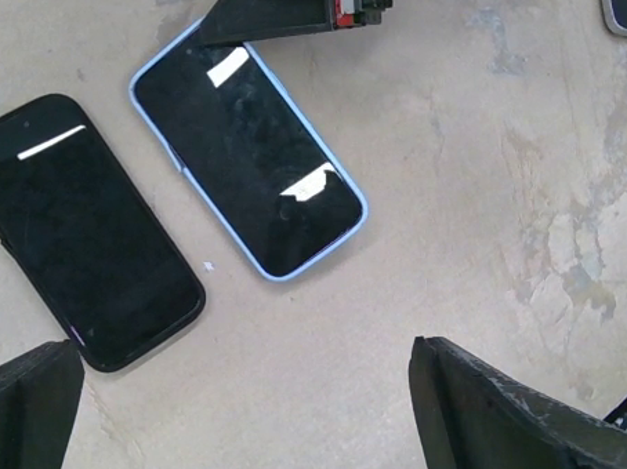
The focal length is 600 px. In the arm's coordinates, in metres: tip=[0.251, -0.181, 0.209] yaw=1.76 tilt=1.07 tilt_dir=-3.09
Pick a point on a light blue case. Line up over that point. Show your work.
Light blue case: at (189, 31)
Where the gripper would land: (178, 368)
Gap right in the image ≈ -0.002 m
Gap up in the image ≈ 0.199 m
Image right, in the arm's axes = (cos(yaw), sin(yaw)) = (cos(1.76), sin(1.76)) = (-0.188, 0.982)
Image up, in the arm's axes = (-sin(yaw), cos(yaw)) = (-0.982, -0.188)
Move = gap right * image right + gap up * image up = -0.002 * (-0.188, 0.982) + 0.199 * (-0.982, -0.188) = (-0.195, -0.039) m
New position = tip + move = (0.251, -0.181) + (-0.195, -0.039) = (0.056, -0.220) m
Length of the move = sqrt((-0.195)^2 + (-0.039)^2) = 0.199 m
Lined up before the move (within 0.02 m)? 0.199 >= 0.02, so no
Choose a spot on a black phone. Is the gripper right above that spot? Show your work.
Black phone: at (87, 244)
Where the gripper would land: (178, 368)
Gap right in the image ≈ -0.053 m
Gap up in the image ≈ 0.066 m
Image right, in the arm's axes = (cos(yaw), sin(yaw)) = (cos(1.76), sin(1.76)) = (-0.188, 0.982)
Image up, in the arm's axes = (-sin(yaw), cos(yaw)) = (-0.982, -0.188)
Move = gap right * image right + gap up * image up = -0.053 * (-0.188, 0.982) + 0.066 * (-0.982, -0.188) = (-0.055, -0.064) m
New position = tip + move = (0.251, -0.181) + (-0.055, -0.064) = (0.196, -0.245) m
Length of the move = sqrt((-0.055)^2 + (-0.064)^2) = 0.084 m
Lined up (within 0.02 m)? 0.084 >= 0.02, so no
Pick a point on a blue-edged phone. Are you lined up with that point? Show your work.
Blue-edged phone: at (250, 155)
Where the gripper would land: (178, 368)
Gap right in the image ≈ 0.037 m
Gap up in the image ≈ 0.125 m
Image right, in the arm's axes = (cos(yaw), sin(yaw)) = (cos(1.76), sin(1.76)) = (-0.188, 0.982)
Image up, in the arm's axes = (-sin(yaw), cos(yaw)) = (-0.982, -0.188)
Move = gap right * image right + gap up * image up = 0.037 * (-0.188, 0.982) + 0.125 * (-0.982, -0.188) = (-0.130, 0.013) m
New position = tip + move = (0.251, -0.181) + (-0.130, 0.013) = (0.121, -0.168) m
Length of the move = sqrt((-0.130)^2 + 0.013^2) = 0.131 m
Lined up (within 0.02 m)? 0.131 >= 0.02, so no
